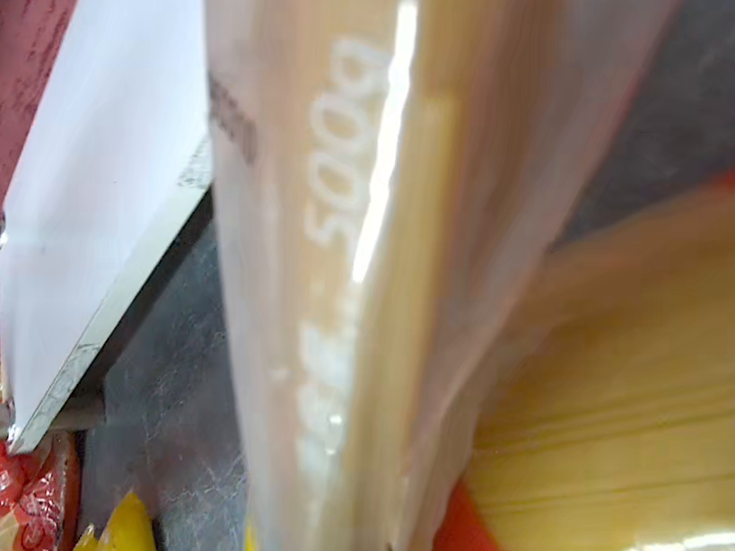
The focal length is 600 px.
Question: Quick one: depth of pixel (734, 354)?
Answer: approximately 13.7 cm

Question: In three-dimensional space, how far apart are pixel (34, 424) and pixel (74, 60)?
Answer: approximately 22.9 cm

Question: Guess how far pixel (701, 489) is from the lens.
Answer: approximately 14.2 cm

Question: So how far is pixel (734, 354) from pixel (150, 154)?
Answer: approximately 23.2 cm

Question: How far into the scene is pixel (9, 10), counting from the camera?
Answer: approximately 48.3 cm

